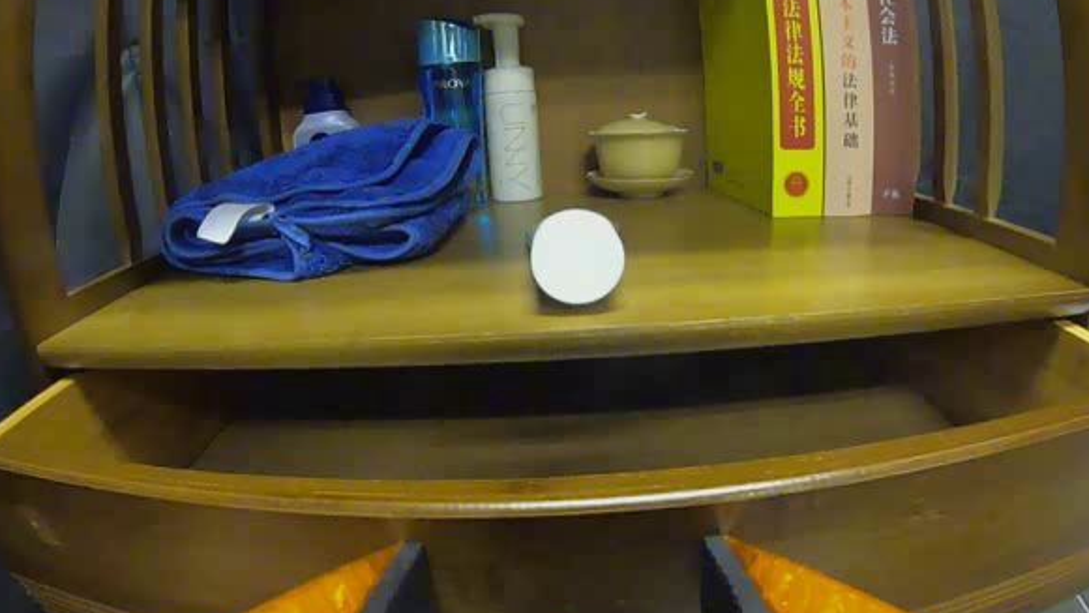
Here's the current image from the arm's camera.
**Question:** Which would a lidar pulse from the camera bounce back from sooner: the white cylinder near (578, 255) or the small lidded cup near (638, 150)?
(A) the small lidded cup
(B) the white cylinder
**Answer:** (B) the white cylinder

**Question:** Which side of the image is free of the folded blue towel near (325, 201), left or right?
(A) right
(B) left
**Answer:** (A) right

